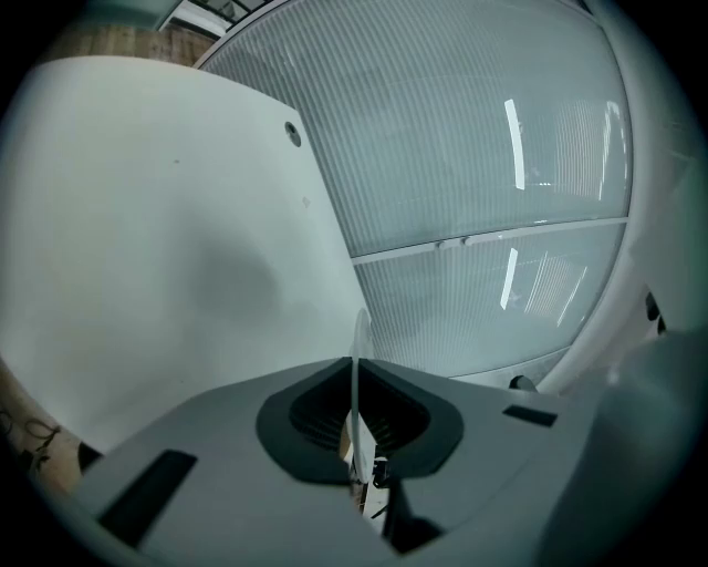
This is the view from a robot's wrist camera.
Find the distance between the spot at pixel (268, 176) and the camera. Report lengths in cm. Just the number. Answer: 22.6
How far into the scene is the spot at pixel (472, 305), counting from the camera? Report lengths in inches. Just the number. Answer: 27.7
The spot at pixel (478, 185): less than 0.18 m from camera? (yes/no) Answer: no
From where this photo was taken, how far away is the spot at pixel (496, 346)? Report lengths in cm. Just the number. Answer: 84.2
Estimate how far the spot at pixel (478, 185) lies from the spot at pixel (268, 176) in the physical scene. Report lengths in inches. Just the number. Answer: 24.0
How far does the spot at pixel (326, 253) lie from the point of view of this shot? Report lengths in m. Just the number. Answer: 0.398
